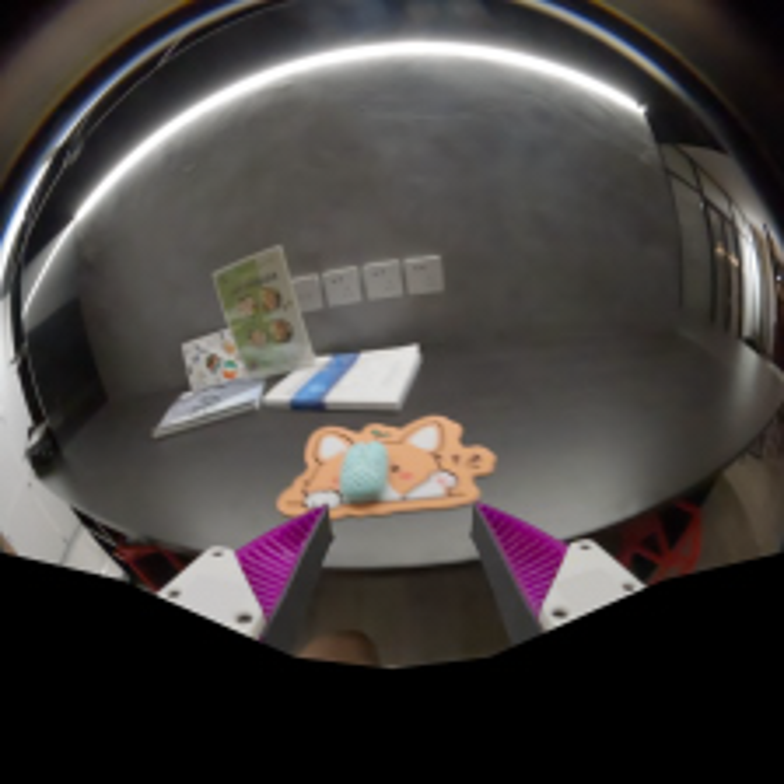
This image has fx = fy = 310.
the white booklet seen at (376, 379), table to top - 1.3 inches.
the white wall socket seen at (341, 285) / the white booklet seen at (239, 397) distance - 14.7 inches.
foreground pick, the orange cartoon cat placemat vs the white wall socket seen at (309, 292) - The orange cartoon cat placemat.
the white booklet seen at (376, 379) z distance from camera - 24.1 inches.
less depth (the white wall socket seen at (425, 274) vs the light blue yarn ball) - The light blue yarn ball.
